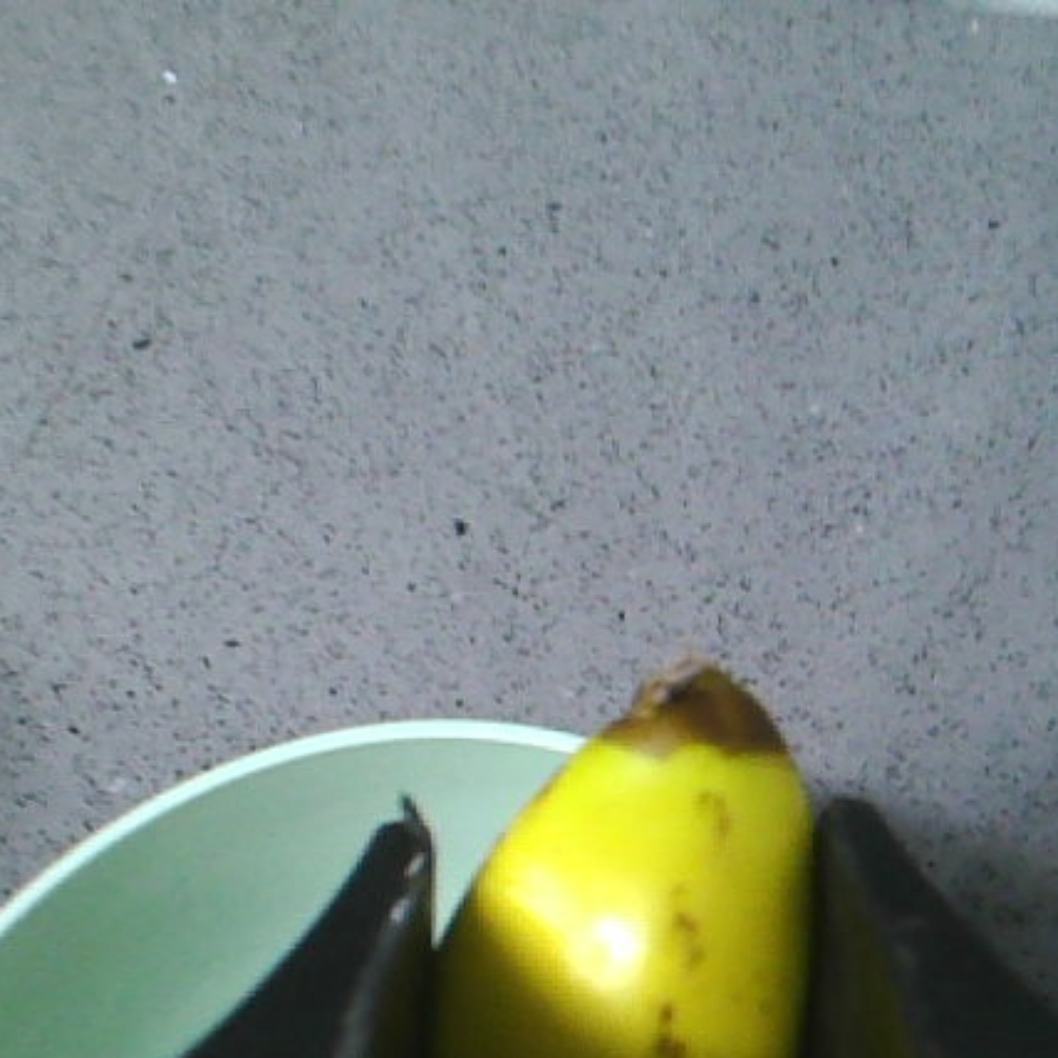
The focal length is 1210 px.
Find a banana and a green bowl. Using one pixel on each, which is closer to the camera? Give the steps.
Banana: pixel (625, 947), depth ≈ 8.8 cm
Green bowl: pixel (144, 935), depth ≈ 22.6 cm
Depths: 8.8 < 22.6
Answer: banana
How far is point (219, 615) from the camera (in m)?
0.336
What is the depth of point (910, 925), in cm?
8.5
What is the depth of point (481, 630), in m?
0.326
